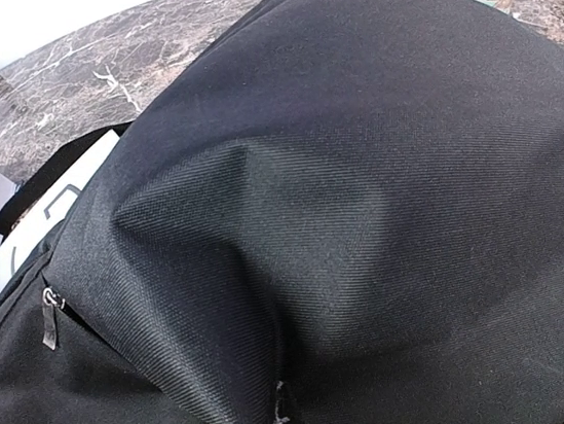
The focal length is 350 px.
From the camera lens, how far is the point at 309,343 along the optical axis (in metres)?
0.121

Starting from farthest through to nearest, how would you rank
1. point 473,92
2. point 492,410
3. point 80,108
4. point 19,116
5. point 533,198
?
point 19,116 → point 80,108 → point 473,92 → point 533,198 → point 492,410

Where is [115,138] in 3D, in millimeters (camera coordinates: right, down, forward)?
(-150, -67, 289)

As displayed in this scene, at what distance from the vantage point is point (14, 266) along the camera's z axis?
0.821 ft

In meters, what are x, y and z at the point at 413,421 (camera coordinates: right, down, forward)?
(0.051, 0.079, 0.112)

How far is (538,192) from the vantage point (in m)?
0.132

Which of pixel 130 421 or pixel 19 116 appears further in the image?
pixel 19 116

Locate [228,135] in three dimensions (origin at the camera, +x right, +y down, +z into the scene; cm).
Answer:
(-1.9, -2.7, 12.2)

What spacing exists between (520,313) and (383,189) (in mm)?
79

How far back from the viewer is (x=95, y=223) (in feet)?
0.349

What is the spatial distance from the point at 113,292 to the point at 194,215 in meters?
0.036

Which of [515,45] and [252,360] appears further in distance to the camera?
[515,45]

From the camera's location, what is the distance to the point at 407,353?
0.400ft

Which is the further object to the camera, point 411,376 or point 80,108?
point 80,108

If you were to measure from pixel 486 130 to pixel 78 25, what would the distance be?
0.697 metres

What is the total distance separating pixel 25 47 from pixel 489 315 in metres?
0.879

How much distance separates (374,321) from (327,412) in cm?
3.8

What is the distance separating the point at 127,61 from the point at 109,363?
37.0cm

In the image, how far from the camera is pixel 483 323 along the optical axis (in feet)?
0.396

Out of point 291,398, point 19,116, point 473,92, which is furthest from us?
point 19,116

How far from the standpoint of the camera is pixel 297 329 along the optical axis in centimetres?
12.2

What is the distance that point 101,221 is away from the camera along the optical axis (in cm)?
10.4

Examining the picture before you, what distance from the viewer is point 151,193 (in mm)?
108
